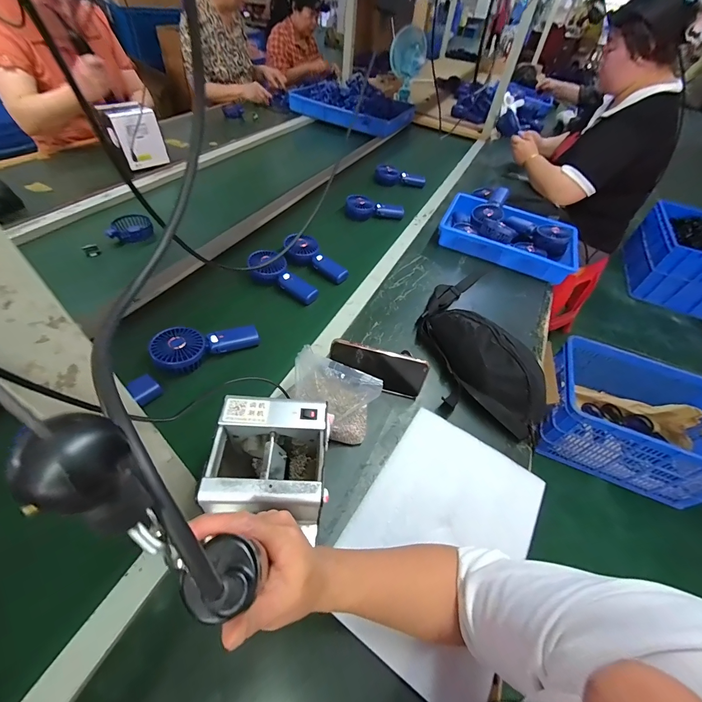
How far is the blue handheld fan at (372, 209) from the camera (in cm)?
101.3
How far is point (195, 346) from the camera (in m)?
0.586
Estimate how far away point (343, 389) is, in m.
0.483
